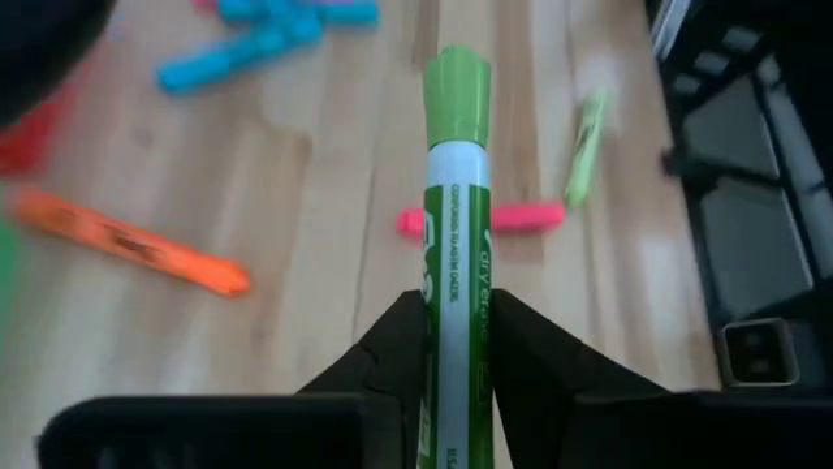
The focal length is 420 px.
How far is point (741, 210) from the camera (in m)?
0.380
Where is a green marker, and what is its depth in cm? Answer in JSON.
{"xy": [456, 416], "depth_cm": 8.4}
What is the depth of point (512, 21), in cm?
39.4
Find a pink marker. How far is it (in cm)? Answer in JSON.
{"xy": [522, 216], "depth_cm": 29.9}
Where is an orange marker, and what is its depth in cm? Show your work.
Location: (44, 210)
Edge pixels: (126, 258), (137, 228)
Size in the image = √((137 − 126)² + (258 − 228)²) = 32 px
True size ≈ 1.7 cm
Distance from the camera = focal length × true size / size in the image = 420 × 1.7 / 32 = 22.3 cm
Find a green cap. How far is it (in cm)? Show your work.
Location: (458, 73)
Edge pixels: (424, 97), (490, 97)
Size in the image = 490 − 424 = 66 px
True size ≈ 1.7 cm
Distance from the camera = focal length × true size / size in the image = 420 × 1.7 / 66 = 10.8 cm
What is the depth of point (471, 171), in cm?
10.0
